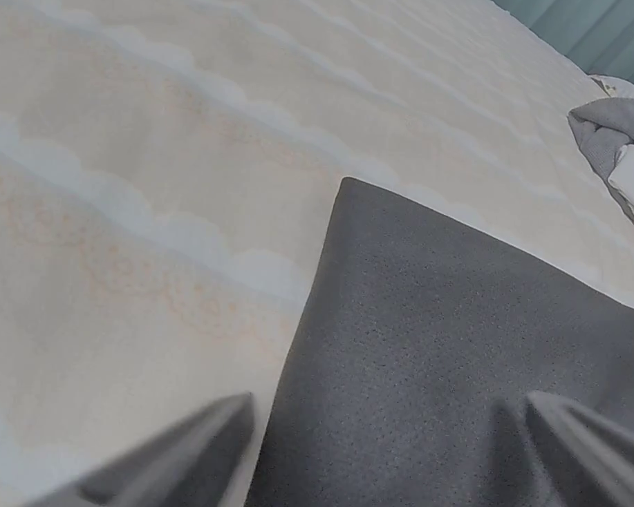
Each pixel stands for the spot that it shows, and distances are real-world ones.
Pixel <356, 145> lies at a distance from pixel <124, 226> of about 111 mm.
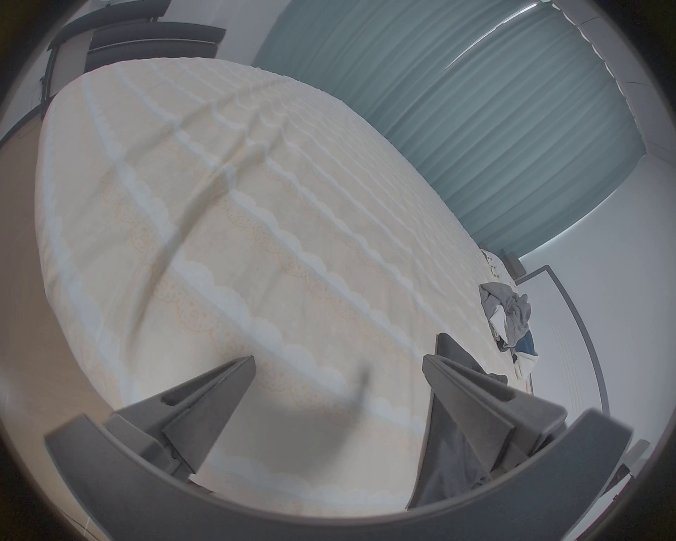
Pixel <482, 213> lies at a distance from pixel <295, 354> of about 1815 mm.
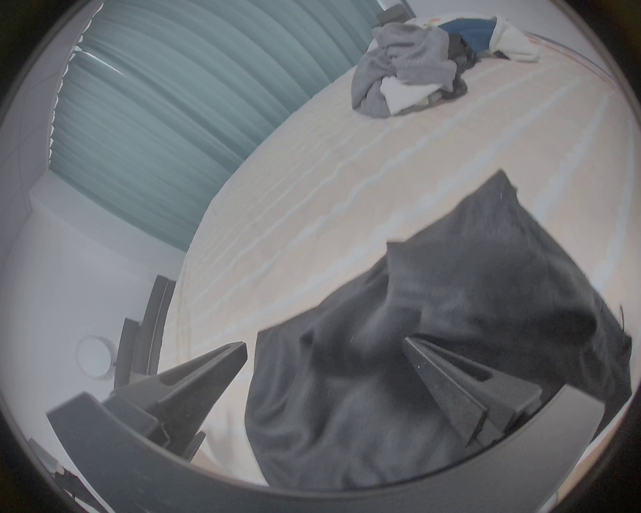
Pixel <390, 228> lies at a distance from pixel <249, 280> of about 237 mm.
